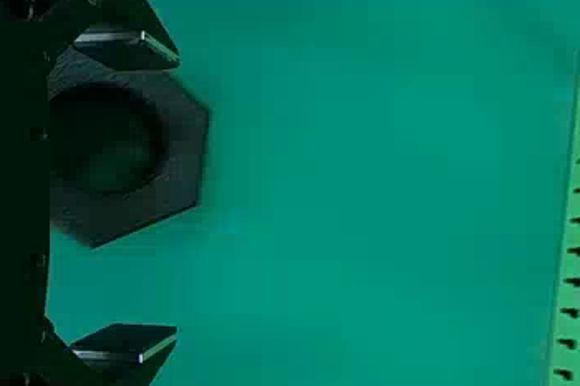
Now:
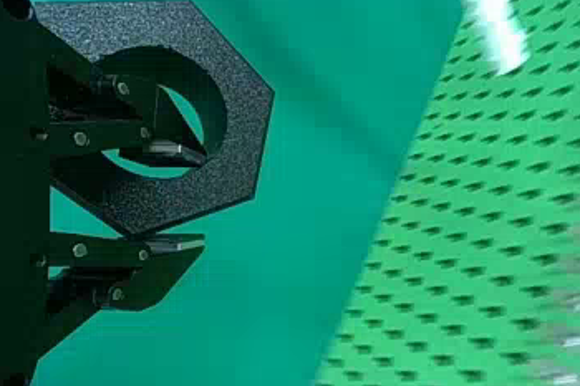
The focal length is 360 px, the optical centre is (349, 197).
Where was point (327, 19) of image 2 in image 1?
out of view
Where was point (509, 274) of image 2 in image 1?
out of view
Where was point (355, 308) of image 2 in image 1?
[579, 246]
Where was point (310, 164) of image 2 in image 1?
[501, 84]
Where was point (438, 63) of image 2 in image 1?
out of view
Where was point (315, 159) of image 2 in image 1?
[505, 77]
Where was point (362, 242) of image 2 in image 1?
[563, 166]
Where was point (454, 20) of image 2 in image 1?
out of view
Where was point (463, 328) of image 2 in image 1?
out of view
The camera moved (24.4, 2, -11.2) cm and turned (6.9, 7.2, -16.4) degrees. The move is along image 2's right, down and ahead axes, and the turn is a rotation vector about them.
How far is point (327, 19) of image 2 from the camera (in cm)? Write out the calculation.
Match in image 1: out of view, so can't triangulate
Depth by eye ≈ 62.3 cm
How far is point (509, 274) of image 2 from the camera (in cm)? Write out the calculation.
Match in image 1: out of view, so can't triangulate
Depth by eye ≈ 55.6 cm
